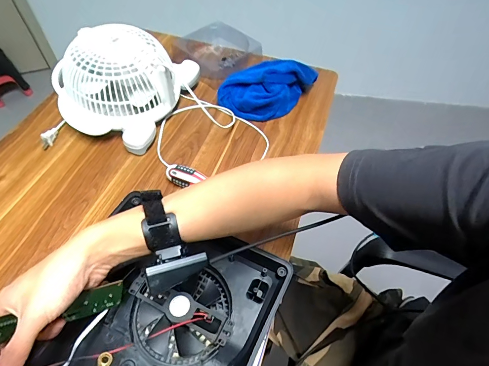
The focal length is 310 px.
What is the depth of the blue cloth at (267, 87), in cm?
64.7
